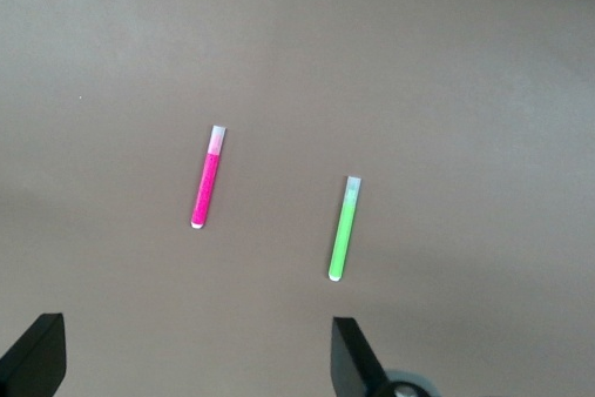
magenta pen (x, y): (208, 177)
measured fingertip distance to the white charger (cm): Not found.
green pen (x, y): (344, 228)
